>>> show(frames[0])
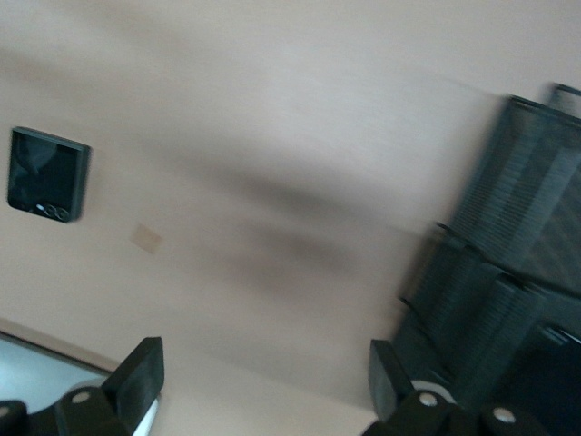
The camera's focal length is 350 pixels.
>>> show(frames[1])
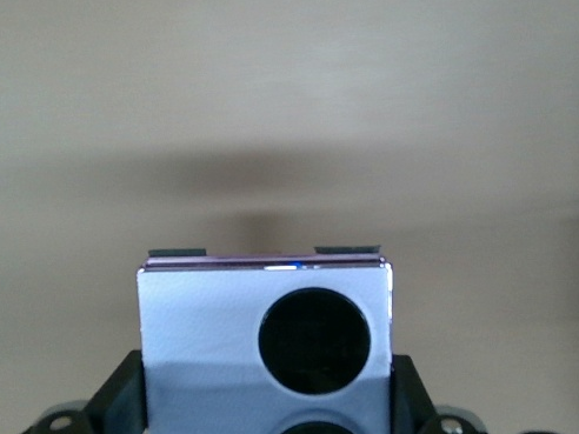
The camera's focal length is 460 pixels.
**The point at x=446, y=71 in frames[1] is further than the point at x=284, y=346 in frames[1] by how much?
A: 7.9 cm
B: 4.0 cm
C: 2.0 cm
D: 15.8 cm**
D: 15.8 cm

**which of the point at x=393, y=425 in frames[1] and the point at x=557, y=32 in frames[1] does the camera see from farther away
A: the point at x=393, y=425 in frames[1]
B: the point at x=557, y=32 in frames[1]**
B: the point at x=557, y=32 in frames[1]

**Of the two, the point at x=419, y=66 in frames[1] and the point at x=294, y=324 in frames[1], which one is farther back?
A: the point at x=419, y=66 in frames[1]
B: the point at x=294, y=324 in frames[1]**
A: the point at x=419, y=66 in frames[1]

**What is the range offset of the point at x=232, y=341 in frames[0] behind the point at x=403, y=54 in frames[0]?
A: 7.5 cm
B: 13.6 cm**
A: 7.5 cm

